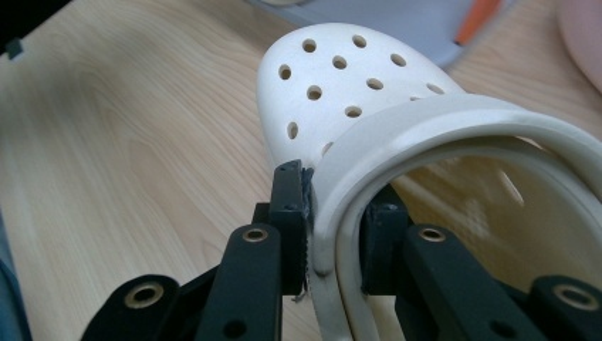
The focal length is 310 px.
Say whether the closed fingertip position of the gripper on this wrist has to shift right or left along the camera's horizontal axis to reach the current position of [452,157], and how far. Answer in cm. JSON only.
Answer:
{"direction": "right", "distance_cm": 3.2}

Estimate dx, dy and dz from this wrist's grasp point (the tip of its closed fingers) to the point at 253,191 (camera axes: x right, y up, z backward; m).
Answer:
(-0.040, -0.008, -0.096)

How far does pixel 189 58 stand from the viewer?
296mm

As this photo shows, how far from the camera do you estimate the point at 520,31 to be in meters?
0.206

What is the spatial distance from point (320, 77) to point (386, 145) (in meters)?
0.059

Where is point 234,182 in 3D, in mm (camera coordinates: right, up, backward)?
(-46, -9, -216)

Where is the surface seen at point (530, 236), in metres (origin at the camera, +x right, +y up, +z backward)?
(0.097, -0.028, -0.130)

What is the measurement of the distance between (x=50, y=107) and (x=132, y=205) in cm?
19.4

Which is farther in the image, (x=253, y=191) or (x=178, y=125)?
(x=178, y=125)

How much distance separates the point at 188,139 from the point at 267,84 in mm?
126

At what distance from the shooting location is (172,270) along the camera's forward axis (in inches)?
7.81

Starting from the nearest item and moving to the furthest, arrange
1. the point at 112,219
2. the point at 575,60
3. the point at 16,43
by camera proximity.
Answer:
the point at 575,60 → the point at 112,219 → the point at 16,43

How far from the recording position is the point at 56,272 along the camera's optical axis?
225mm

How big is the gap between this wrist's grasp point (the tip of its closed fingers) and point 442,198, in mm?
83

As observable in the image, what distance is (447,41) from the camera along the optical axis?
205 millimetres

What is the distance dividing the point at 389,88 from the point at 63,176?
29.3cm

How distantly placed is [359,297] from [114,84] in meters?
0.330

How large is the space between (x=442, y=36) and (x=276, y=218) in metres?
0.196

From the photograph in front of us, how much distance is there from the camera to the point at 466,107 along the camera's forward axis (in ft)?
0.260

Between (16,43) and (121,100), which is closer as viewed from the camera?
(121,100)

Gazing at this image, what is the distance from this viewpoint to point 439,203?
0.532 feet

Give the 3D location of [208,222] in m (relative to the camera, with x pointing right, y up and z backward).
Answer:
(-0.062, -0.035, -0.207)

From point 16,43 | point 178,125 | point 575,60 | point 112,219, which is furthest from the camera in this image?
point 16,43

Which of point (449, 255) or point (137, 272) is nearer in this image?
point (449, 255)

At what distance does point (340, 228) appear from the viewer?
0.268 feet

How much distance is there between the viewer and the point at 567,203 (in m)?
0.089

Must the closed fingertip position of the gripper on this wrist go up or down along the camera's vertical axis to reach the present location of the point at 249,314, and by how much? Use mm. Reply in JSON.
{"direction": "down", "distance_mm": 17}
